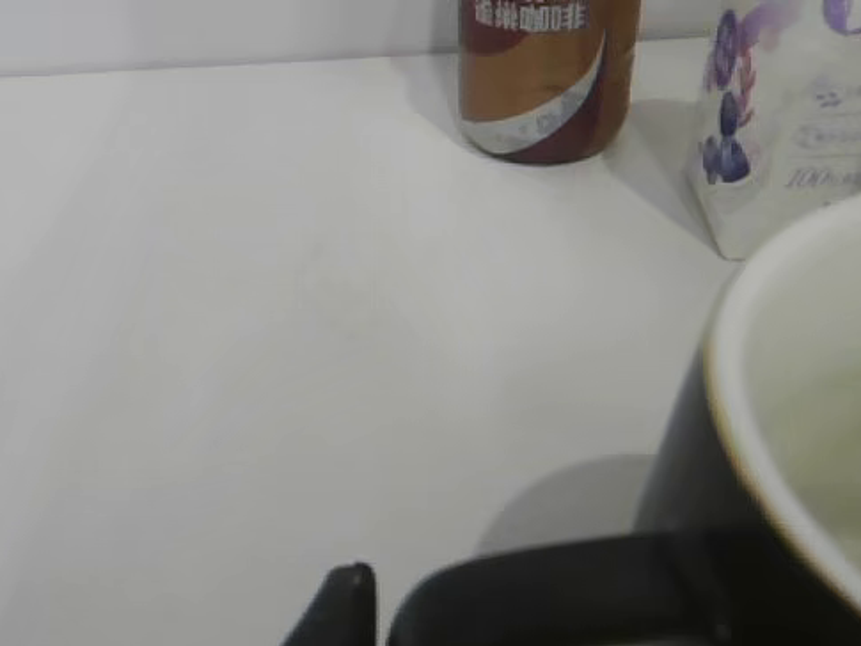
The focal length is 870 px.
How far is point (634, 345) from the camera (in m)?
0.215
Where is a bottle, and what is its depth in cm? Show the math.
Location: (545, 63)
Opposite edges: (460, 82), (629, 82)
Apparent span = 629 − 460 = 169 px
Physical span ≈ 5.2 cm
Depth = focal length × physical span ÷ apparent span = 870 × 5.2 ÷ 169 = 26.8 cm
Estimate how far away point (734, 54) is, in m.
0.221
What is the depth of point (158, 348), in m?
0.225
